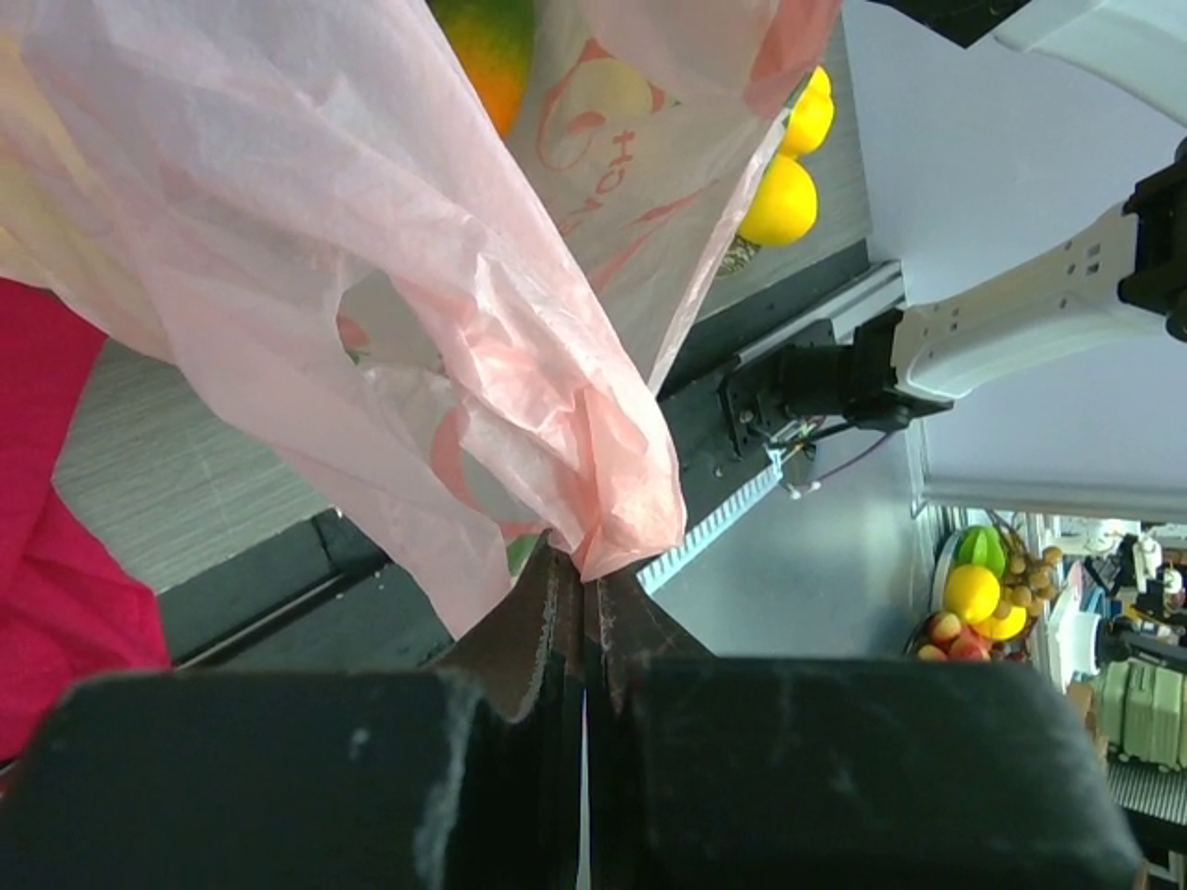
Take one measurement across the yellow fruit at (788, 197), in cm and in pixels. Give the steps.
True size ≈ 6.1 cm
Edge pixels: (766, 245), (803, 168)
Apparent size = √((803 − 766)² + (245 − 168)²) = 85 px
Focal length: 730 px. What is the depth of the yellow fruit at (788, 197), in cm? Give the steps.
Depth = focal length × true size / apparent size = 730 × 6.1 / 85 = 52.4 cm
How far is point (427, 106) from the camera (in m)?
0.12
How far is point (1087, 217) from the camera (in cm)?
72.4
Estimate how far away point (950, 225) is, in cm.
80.9
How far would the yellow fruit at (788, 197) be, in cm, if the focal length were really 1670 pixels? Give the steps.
Depth = focal length × true size / apparent size = 1670 × 6.1 / 85 = 119.8 cm
